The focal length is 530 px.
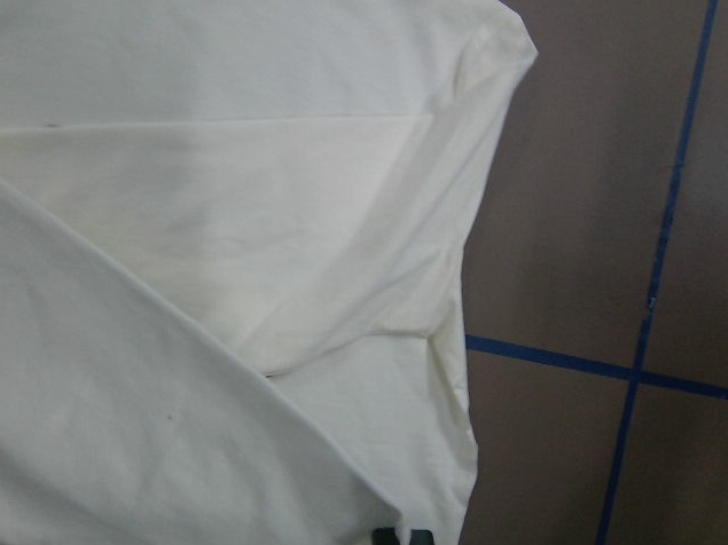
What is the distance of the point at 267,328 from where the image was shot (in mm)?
302

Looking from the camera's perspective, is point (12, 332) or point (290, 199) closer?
point (12, 332)

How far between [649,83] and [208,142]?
13.63 inches

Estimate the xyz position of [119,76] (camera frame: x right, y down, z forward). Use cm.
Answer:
(-12.8, -10.3, 27.9)

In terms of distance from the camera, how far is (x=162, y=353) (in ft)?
0.722

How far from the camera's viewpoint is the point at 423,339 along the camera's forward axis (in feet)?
1.127

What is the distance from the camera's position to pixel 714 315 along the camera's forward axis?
45.4cm

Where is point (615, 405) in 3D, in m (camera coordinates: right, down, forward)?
(0.195, 0.104, 0.413)

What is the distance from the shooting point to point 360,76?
33.1 centimetres

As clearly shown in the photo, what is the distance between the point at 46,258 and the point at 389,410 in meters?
0.210

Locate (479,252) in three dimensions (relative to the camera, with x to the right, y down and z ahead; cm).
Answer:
(7.9, -1.4, 36.5)

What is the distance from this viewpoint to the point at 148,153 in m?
0.283

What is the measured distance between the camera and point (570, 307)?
0.395 meters

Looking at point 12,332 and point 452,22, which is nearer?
point 12,332

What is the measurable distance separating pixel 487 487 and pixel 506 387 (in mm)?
70

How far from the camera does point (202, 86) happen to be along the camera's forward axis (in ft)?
0.968

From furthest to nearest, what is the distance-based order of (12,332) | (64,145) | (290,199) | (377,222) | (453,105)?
(453,105), (377,222), (290,199), (64,145), (12,332)

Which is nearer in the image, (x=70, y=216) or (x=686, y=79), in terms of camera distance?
(x=70, y=216)

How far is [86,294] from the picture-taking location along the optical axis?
0.712 feet

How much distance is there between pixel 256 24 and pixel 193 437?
0.747ft

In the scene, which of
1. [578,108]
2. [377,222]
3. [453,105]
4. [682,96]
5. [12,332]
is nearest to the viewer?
[12,332]

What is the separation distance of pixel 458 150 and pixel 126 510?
0.899 feet

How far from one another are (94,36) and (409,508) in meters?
0.330
